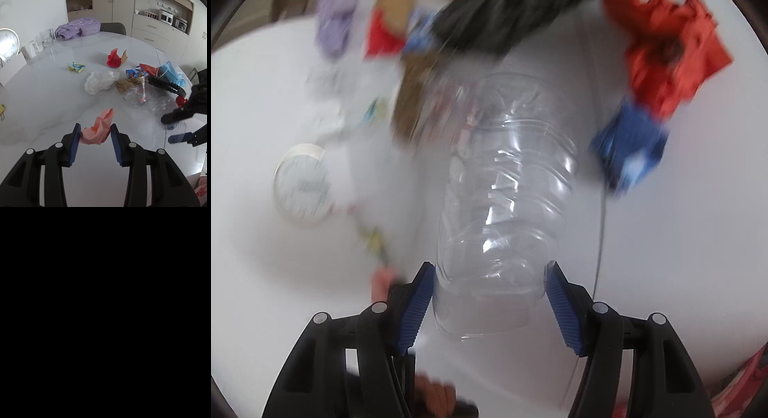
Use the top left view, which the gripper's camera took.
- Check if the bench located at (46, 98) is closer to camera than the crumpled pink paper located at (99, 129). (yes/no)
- no
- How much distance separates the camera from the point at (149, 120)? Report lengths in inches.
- 9.2 inches
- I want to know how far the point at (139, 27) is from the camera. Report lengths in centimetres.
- 136.5 centimetres
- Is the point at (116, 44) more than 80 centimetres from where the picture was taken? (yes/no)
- no
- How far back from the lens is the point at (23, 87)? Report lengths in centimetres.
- 28.6 centimetres
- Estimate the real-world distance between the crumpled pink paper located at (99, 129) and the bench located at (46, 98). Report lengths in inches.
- 9.2 inches
